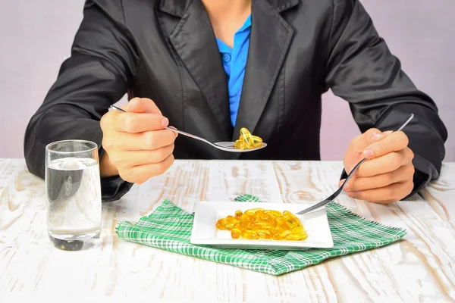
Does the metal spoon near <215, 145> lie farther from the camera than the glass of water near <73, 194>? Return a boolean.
true
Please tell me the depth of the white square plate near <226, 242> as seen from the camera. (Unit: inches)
43 inches
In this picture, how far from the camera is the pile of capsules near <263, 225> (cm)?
113 centimeters
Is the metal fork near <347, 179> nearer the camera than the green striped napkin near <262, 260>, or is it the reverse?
the green striped napkin
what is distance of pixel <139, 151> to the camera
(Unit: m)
1.17 meters
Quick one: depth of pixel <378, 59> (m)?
1.61 meters
